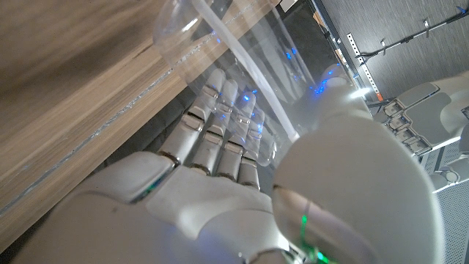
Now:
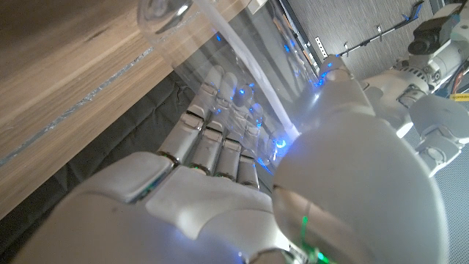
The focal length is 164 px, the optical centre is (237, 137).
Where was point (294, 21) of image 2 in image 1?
[325, 16]
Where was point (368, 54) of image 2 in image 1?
[410, 52]
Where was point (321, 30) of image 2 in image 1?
[354, 26]
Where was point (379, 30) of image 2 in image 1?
[427, 24]
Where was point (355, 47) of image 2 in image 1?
[394, 44]
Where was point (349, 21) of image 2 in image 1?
[389, 15]
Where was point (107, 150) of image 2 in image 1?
[139, 150]
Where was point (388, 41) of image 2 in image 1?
[437, 37]
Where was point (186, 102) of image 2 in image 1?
hidden
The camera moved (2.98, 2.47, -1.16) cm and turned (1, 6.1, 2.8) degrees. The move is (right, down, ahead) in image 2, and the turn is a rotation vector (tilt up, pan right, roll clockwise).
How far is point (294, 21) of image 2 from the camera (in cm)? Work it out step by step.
Same point in image 1: (325, 16)
Lens distortion: small, but non-square pixels can throw off triangulation
Estimated depth ≈ 197.9 cm
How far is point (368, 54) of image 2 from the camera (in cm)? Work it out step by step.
Same point in image 1: (410, 52)
Lens distortion: small, but non-square pixels can throw off triangulation
Estimated depth ≈ 185.5 cm
